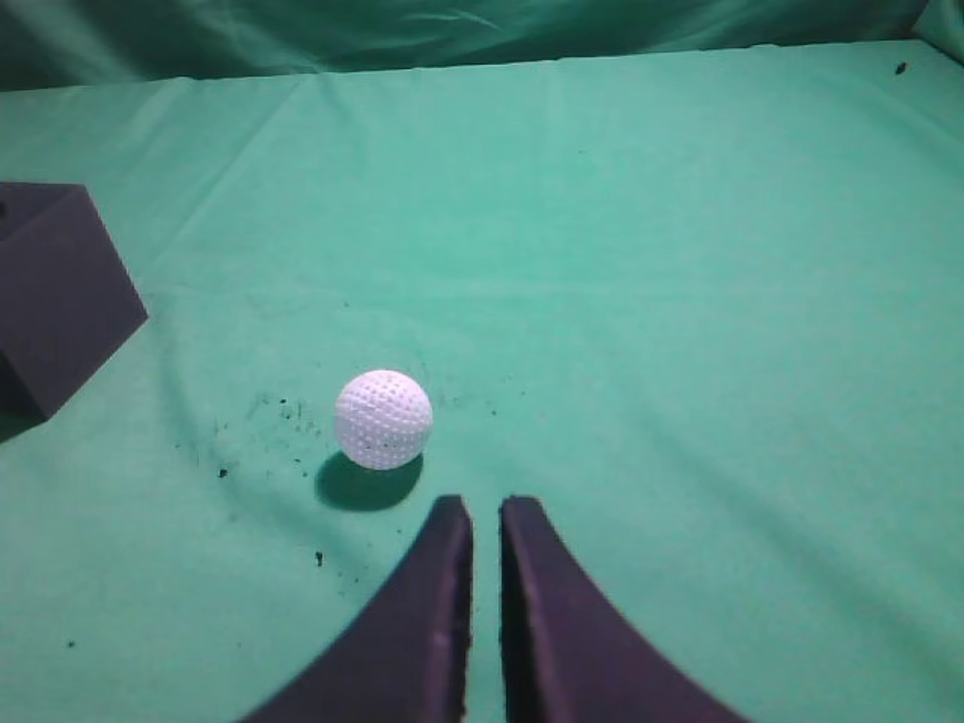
* **the ball at (383, 419) z-depth:** 27 centimetres
* **the cube at (51, 294) z-depth:** 34 centimetres
* **the ball at (383, 419) width:** 4 centimetres
* **distance the cube at (51, 294) to the ball at (383, 419):** 18 centimetres
